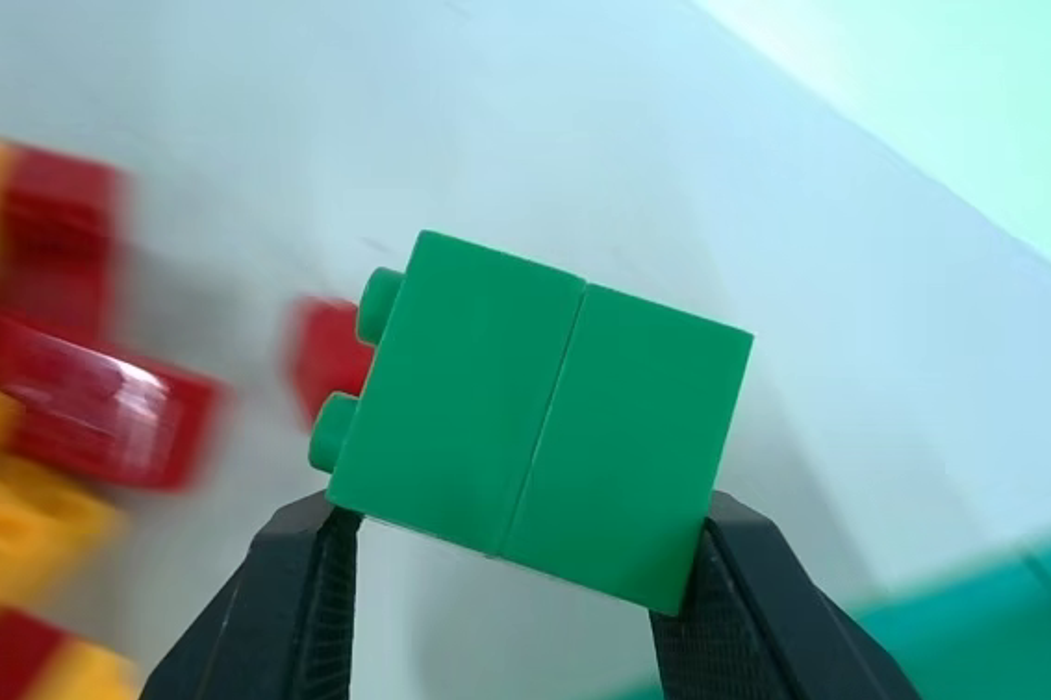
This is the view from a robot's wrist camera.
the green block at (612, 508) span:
3 cm
